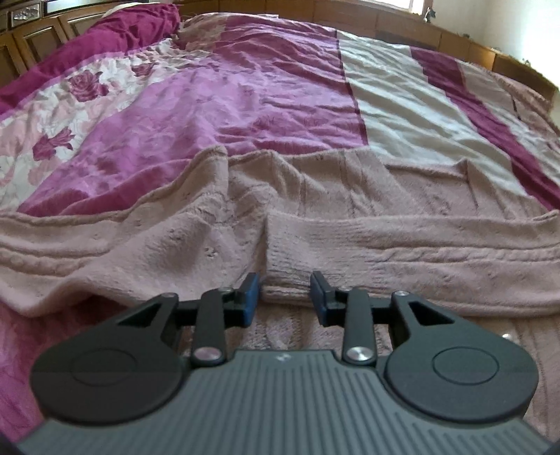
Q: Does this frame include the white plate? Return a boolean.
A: False
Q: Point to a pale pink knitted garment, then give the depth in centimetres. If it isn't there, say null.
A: (315, 210), 22.8 centimetres
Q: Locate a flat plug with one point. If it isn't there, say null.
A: null
